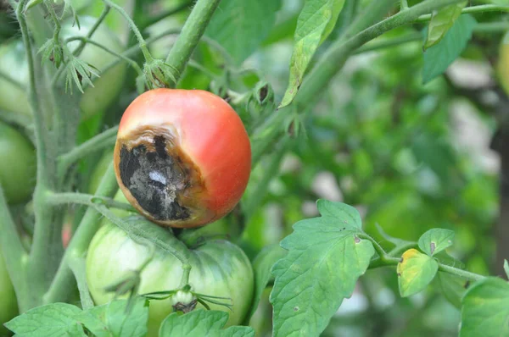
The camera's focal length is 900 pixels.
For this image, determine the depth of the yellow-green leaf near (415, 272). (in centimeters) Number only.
42.6
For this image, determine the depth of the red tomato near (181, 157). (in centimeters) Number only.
44.5
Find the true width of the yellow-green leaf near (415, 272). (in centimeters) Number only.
1.8
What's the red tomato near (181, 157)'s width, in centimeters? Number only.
6.9
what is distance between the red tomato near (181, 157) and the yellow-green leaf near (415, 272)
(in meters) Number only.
0.126
